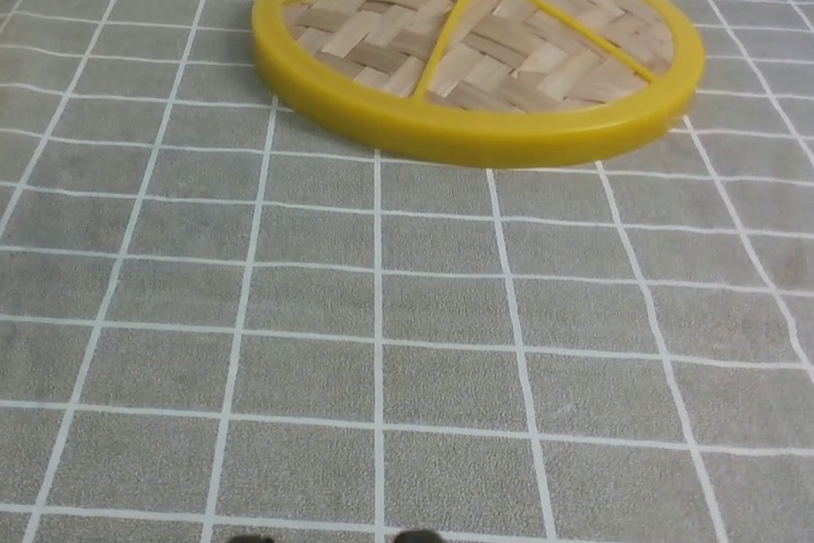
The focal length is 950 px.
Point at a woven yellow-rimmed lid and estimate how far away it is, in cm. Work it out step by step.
Location: (480, 65)
Edges: (257, 65), (701, 65)
Size in pixels = 701 - 257 = 444 px
Real size ≈ 21.3 cm
Depth = focal length × real size / size in pixels = 950 × 21.3 / 444 = 45.6 cm
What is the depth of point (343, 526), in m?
0.270
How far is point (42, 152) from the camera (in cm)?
41.2
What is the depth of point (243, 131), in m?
0.432
